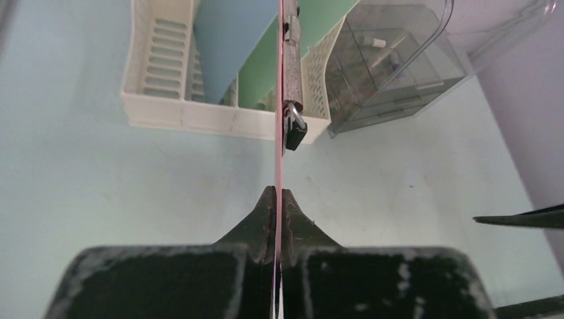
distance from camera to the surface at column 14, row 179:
39.0 centimetres
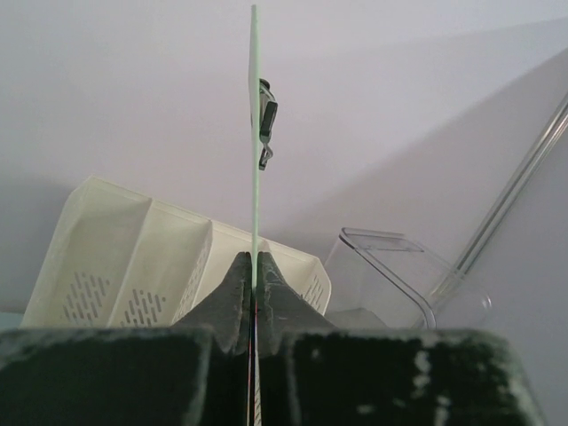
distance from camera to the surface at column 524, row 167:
93.3 centimetres
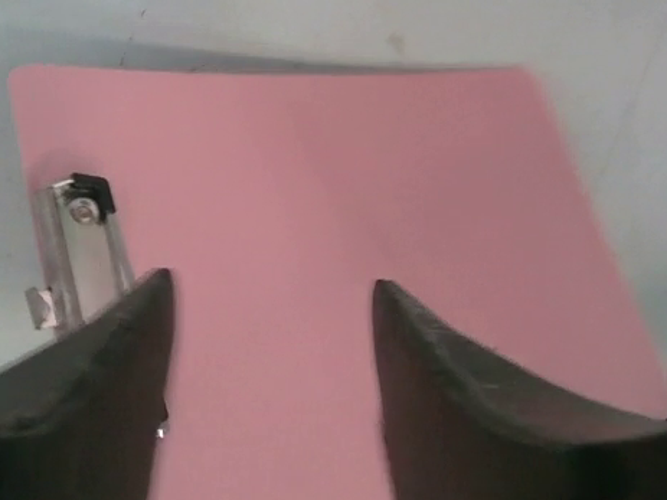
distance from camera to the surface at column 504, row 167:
36.3 centimetres
